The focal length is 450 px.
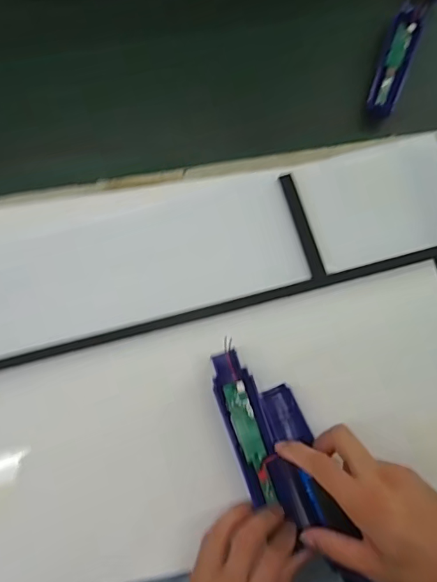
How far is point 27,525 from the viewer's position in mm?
437

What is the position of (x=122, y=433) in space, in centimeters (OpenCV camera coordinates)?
(-10.4, 15.1, 50.4)

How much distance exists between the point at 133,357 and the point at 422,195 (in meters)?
0.375

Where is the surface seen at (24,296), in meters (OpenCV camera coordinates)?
(-0.210, 0.004, 0.491)

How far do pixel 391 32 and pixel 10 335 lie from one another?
59.3 cm

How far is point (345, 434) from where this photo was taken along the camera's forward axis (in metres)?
0.395

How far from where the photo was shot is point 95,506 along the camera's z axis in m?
0.473

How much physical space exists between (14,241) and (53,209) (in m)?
0.053

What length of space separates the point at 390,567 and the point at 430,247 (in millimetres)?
310

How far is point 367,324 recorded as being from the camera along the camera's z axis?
49.0cm

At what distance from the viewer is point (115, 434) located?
50.3 centimetres

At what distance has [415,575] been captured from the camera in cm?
33.4

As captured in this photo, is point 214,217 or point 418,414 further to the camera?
point 214,217

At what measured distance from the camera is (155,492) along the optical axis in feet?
1.614

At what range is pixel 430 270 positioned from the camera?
48.4cm

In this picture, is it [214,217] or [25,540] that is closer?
[25,540]

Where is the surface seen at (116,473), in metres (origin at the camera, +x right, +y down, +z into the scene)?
(-0.106, 0.187, 0.490)

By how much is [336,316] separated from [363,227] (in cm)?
10.1

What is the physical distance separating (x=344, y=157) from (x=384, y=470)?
0.312 metres

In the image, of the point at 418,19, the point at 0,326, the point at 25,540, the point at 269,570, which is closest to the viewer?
the point at 269,570

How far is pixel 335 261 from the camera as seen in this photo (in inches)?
19.07

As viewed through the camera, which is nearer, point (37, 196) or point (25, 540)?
point (25, 540)

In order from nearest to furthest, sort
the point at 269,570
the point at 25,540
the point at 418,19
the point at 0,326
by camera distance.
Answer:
the point at 269,570 < the point at 25,540 < the point at 0,326 < the point at 418,19
